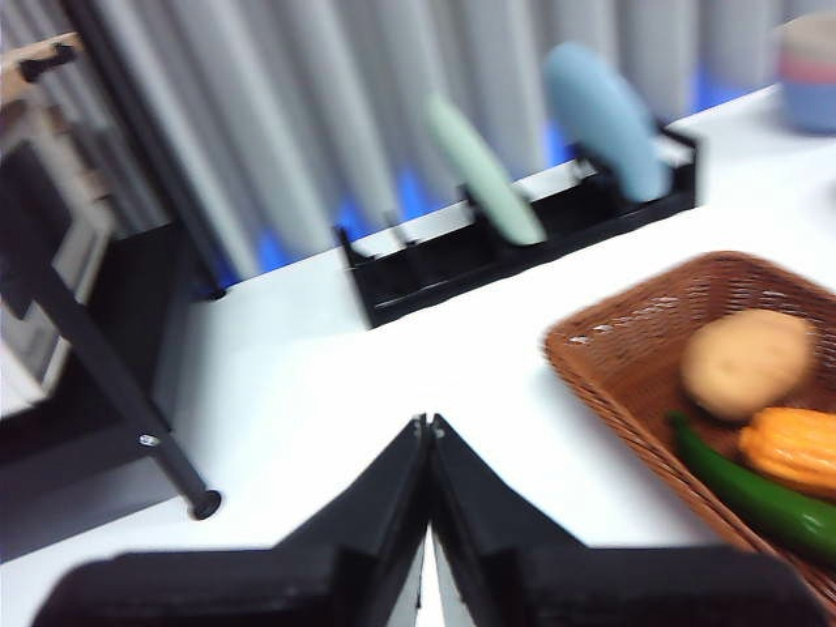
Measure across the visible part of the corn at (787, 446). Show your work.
Actual span ~ 4.6 cm
Edge pixels: (787, 408), (787, 483)
Span in the image = 483 - 408 = 75 px
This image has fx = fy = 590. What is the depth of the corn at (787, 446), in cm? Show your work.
Distance from the camera = focal length * actual span / span in the image = 590 * 4.6 / 75 = 36.2 cm
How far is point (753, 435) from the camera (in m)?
0.370
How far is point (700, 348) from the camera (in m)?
0.426
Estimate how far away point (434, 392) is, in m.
0.552
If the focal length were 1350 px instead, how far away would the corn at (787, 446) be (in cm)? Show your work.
Distance from the camera = focal length * actual span / span in the image = 1350 * 4.6 / 75 = 82.8 cm
